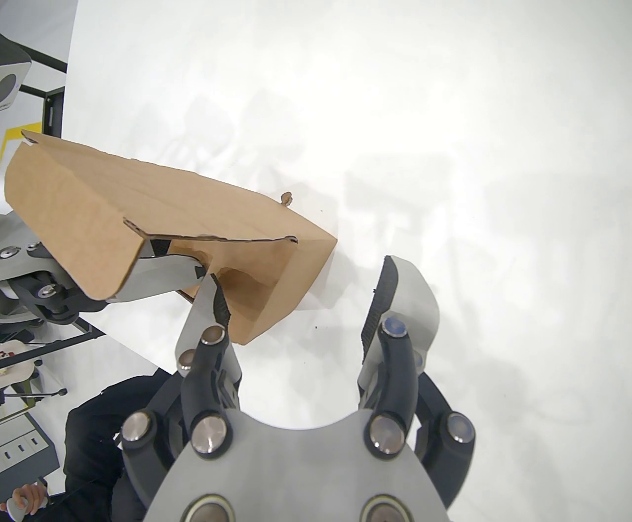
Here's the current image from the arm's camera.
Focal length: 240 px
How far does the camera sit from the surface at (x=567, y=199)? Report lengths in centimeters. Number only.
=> 14.1
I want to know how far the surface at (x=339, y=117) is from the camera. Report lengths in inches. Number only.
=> 7.4
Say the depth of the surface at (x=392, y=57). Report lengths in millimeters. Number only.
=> 168
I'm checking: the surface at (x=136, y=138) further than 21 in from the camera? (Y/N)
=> N
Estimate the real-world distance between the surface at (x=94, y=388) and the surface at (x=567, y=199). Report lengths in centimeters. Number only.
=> 218.1
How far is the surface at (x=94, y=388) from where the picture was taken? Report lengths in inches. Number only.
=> 56.6
